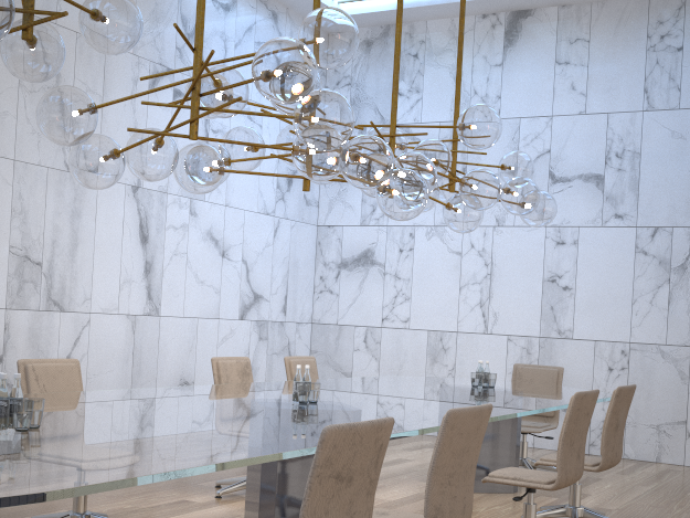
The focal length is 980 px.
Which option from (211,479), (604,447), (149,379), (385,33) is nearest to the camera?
(604,447)

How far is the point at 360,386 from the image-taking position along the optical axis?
24.0 ft

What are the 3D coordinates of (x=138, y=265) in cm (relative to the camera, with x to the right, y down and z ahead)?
(-203, 7, 959)

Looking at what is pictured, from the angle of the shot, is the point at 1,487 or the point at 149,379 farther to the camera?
the point at 149,379

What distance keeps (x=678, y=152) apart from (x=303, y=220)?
447 centimetres

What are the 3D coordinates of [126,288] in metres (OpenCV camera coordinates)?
(-2.12, 0.29, 9.44)

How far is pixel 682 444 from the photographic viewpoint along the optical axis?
402 inches

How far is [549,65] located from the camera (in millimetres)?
11264

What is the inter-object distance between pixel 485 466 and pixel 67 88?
471cm

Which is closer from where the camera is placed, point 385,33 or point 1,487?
point 1,487

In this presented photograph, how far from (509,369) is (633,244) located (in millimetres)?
1951

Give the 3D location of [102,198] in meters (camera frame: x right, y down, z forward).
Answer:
(-2.26, -0.56, 9.14)

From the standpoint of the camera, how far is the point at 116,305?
367 inches

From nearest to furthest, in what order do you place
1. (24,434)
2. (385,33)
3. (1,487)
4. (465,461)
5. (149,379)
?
(1,487), (24,434), (465,461), (149,379), (385,33)

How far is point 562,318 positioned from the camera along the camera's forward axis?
10.9 metres

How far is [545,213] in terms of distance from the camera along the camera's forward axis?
7208mm

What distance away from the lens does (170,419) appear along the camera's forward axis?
4379 millimetres

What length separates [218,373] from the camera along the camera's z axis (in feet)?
23.5

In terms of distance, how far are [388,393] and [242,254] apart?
4.77 metres

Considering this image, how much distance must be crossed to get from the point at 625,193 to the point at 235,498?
5.91 metres

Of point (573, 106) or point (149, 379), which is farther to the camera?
point (573, 106)

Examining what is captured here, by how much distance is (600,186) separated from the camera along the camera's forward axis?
35.7 ft

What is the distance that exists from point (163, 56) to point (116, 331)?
2798mm
